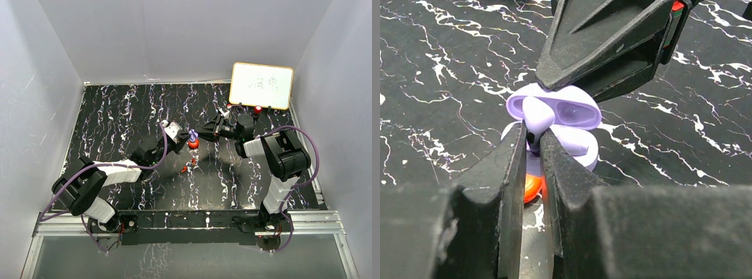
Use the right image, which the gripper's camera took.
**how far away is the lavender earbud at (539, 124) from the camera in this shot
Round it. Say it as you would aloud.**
Six inches

